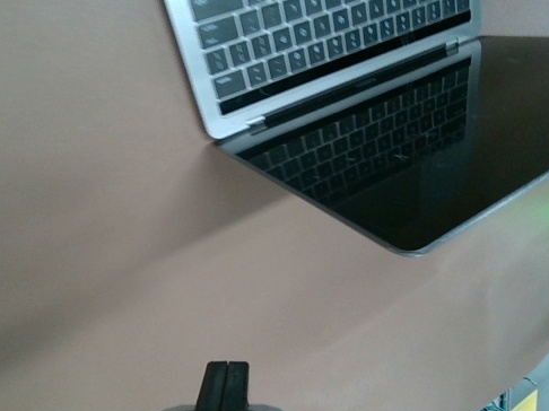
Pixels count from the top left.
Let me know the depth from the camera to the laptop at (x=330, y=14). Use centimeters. 35.7 centimeters
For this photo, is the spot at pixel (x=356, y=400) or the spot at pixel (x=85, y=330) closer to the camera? The spot at pixel (x=85, y=330)
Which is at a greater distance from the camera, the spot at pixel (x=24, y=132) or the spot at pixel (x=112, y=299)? The spot at pixel (x=112, y=299)
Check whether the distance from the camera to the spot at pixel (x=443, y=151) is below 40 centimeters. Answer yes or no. Yes
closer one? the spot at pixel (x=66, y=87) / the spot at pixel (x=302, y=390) The spot at pixel (x=66, y=87)
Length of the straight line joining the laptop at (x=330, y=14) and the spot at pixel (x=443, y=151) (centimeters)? 16.3 centimeters
